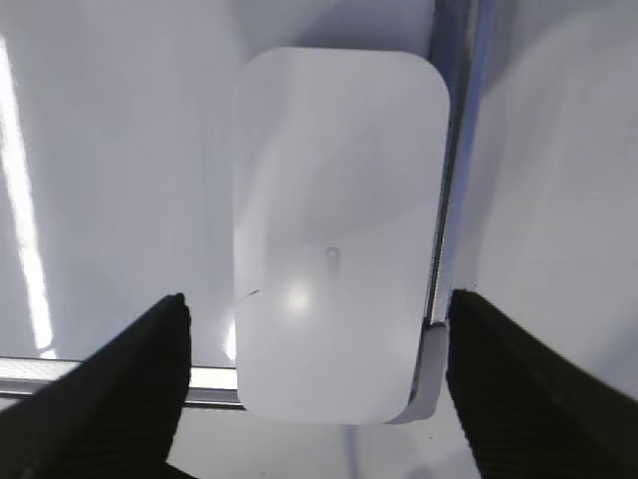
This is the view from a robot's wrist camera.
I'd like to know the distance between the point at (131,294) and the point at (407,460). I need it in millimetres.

151mm

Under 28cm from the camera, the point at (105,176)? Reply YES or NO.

YES

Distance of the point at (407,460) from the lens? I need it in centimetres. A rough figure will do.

24cm

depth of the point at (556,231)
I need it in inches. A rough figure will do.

8in

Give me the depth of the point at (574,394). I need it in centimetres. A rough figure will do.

8cm

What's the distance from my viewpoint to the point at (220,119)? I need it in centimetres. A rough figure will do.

17cm

